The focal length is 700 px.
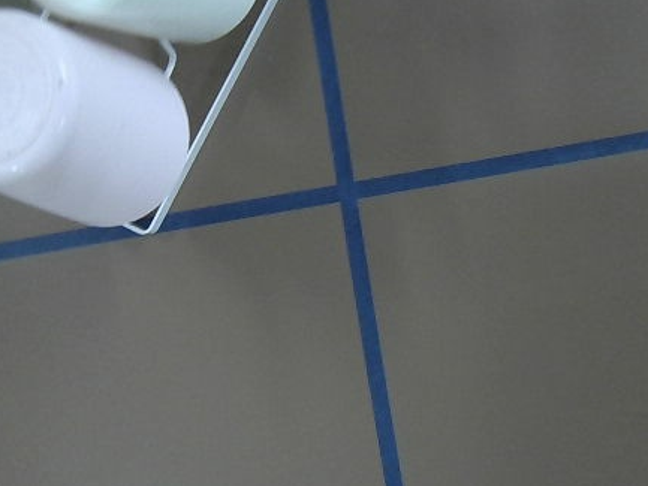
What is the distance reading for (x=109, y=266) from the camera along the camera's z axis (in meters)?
0.40

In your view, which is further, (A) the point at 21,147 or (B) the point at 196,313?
(B) the point at 196,313

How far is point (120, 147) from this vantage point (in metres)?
0.27

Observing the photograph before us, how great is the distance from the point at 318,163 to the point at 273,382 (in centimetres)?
12.8

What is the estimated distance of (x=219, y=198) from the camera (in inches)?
15.80

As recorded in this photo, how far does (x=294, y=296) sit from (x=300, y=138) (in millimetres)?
91

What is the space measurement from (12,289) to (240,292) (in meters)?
0.13

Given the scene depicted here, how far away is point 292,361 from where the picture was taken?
399 mm

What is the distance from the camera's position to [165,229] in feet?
1.32

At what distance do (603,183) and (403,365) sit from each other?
15.5 centimetres

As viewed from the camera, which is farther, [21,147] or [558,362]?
[558,362]

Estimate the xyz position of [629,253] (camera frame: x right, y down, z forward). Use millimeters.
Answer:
(174, 6, 391)

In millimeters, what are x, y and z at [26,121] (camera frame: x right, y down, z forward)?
(-99, -40, 237)

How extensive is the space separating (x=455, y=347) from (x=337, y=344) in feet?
0.22

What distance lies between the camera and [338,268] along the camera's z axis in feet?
1.31

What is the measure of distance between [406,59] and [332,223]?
103 millimetres

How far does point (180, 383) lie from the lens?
0.40 m

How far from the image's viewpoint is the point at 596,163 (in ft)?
1.29

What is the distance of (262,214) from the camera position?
40.0 centimetres

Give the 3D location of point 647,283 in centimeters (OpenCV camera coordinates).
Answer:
(18.5, 2.3, 39.1)
